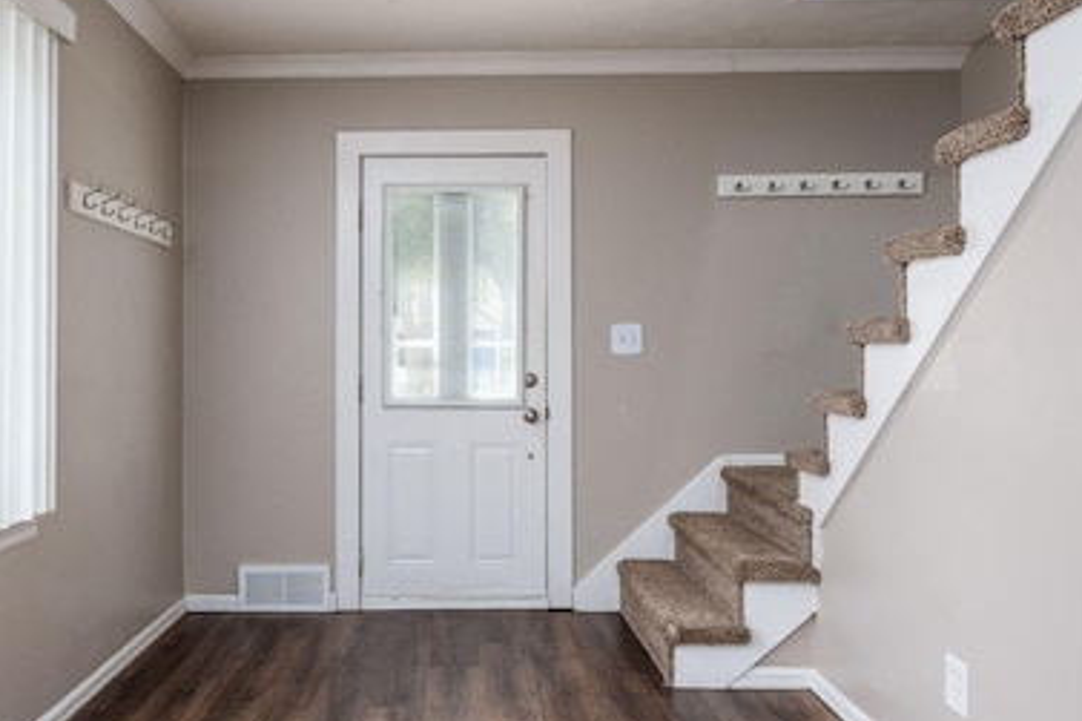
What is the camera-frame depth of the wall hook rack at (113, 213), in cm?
279.5
